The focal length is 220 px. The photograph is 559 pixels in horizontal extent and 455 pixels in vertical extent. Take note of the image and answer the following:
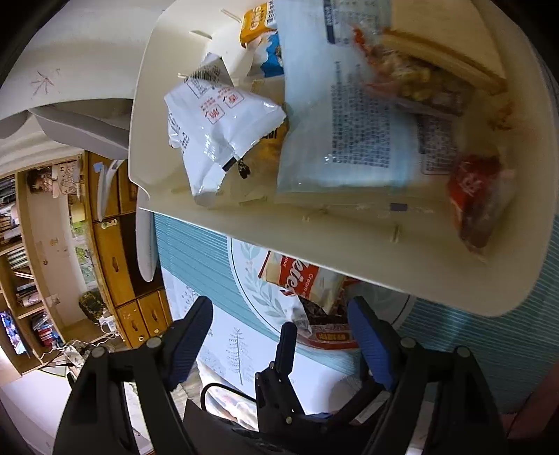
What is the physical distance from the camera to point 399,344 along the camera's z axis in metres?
0.071

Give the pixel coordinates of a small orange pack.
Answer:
(256, 21)

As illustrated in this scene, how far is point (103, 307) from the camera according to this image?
1.067m

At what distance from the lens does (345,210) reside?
0.123 metres

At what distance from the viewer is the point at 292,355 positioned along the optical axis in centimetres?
19.7

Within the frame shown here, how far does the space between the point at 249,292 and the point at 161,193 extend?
159 mm

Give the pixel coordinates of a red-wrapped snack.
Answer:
[479, 195]

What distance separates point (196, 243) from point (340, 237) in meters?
0.238

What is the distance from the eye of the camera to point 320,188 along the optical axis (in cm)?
11.2

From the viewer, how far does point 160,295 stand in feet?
3.895

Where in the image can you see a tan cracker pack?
(444, 46)

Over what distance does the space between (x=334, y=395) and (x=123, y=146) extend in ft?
1.891

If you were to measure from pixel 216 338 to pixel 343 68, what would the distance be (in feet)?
1.279

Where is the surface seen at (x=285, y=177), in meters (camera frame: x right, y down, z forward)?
(0.003, -0.035, 0.115)

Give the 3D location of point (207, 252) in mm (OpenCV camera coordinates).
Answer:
(-99, 16, 280)

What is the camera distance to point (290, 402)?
157 mm

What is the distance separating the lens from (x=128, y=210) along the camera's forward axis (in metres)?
0.901

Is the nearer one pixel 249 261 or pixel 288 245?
pixel 288 245

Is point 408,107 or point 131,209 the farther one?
point 131,209

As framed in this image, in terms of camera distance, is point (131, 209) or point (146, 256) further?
point (131, 209)

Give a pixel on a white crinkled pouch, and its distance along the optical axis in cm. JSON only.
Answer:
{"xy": [223, 129], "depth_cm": 10.9}
